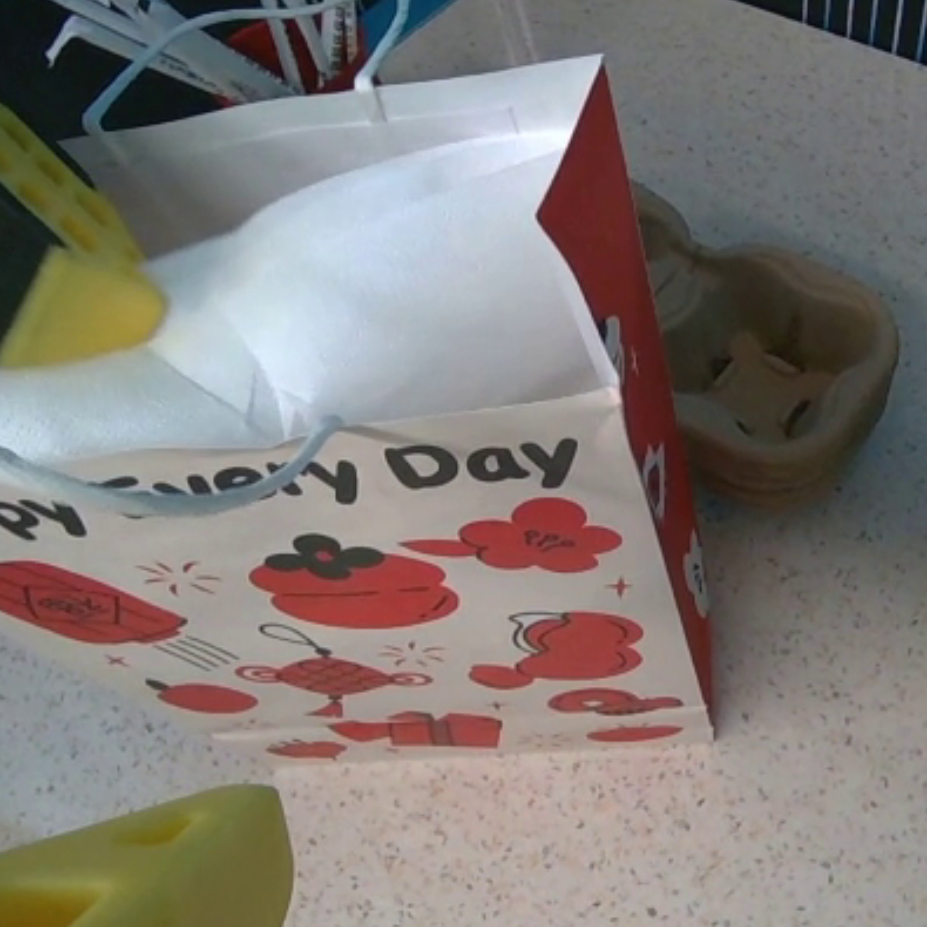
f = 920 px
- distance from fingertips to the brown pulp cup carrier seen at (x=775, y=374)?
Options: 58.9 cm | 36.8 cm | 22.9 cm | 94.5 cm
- 36.8 cm
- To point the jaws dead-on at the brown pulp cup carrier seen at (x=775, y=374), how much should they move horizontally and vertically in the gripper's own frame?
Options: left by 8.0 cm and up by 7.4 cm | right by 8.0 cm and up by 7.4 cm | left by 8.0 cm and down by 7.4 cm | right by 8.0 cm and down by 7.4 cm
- right by 8.0 cm and down by 7.4 cm
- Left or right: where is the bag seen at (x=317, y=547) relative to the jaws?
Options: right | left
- left
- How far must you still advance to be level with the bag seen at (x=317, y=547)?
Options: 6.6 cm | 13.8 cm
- 13.8 cm
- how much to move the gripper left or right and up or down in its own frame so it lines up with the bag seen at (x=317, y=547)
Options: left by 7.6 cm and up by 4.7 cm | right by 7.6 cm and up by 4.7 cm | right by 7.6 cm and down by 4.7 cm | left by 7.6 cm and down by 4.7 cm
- left by 7.6 cm and down by 4.7 cm
